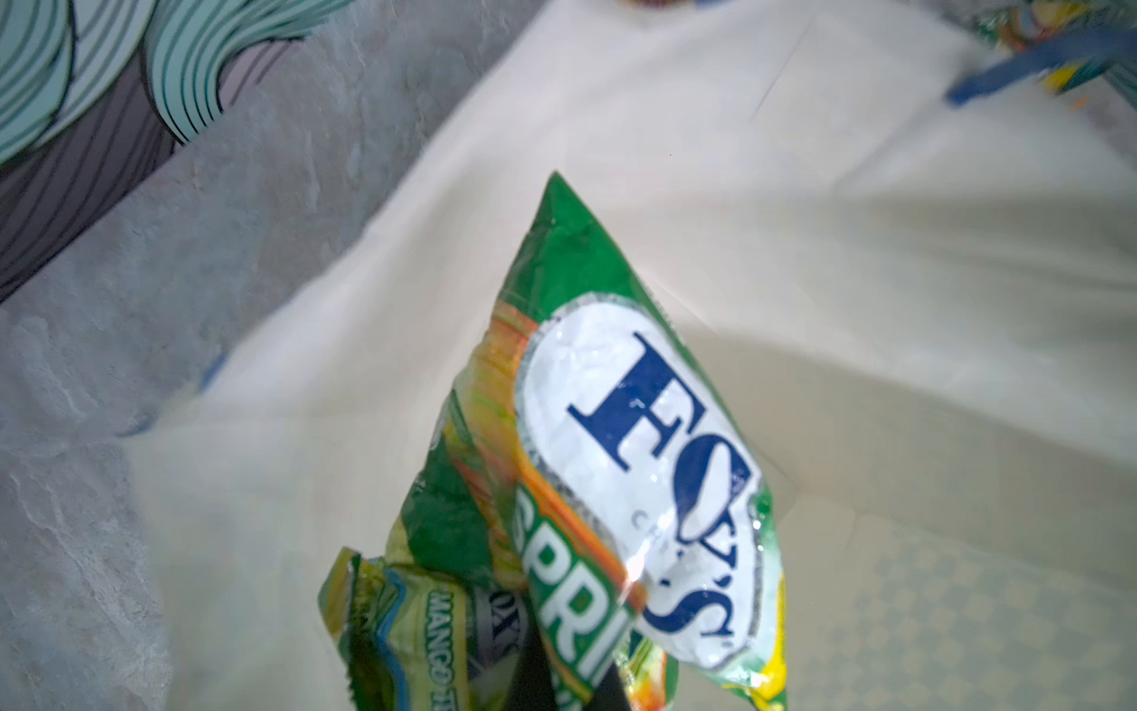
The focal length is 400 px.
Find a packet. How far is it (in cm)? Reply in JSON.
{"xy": [590, 480], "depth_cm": 6.6}
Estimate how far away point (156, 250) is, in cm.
38.6
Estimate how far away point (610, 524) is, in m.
0.07
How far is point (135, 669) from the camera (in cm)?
35.2
